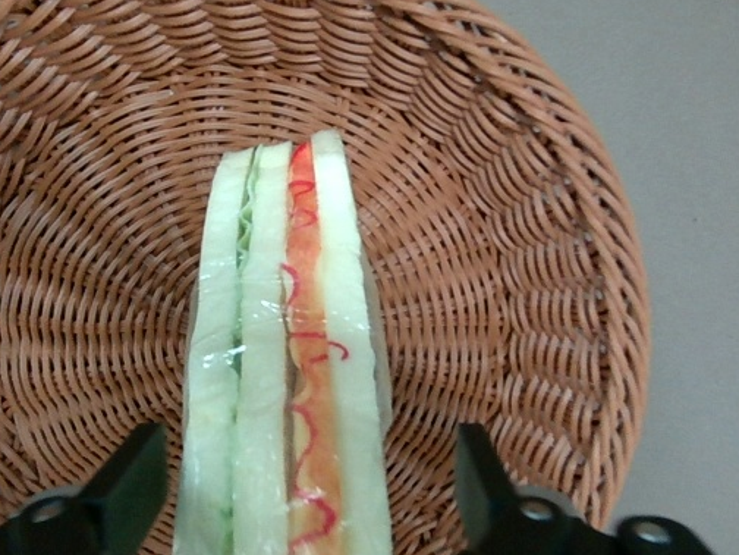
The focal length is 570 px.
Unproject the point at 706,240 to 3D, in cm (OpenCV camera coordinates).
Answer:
(15.1, -1.7, 25.7)

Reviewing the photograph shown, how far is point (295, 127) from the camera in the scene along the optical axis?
0.221 metres

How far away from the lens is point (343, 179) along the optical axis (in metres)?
0.189

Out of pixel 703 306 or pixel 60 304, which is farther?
pixel 703 306

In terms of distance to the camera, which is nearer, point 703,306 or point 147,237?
point 147,237

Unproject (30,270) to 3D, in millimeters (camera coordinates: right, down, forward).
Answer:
(-139, -3, 228)

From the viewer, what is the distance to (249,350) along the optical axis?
0.513 feet

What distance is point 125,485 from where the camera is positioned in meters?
0.125

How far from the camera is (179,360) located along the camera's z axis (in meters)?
0.235

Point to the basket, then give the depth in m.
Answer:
[500,193], 0.220 m

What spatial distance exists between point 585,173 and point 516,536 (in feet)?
0.413

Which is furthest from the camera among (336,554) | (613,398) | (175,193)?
(175,193)

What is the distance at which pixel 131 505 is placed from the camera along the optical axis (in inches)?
5.04

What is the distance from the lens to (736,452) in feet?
0.895

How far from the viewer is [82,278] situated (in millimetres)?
226

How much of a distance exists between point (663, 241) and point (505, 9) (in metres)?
0.123

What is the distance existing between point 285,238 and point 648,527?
0.119 m

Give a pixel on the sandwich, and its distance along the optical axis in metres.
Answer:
[288, 385], 0.151 metres

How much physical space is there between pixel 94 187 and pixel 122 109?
0.033 metres
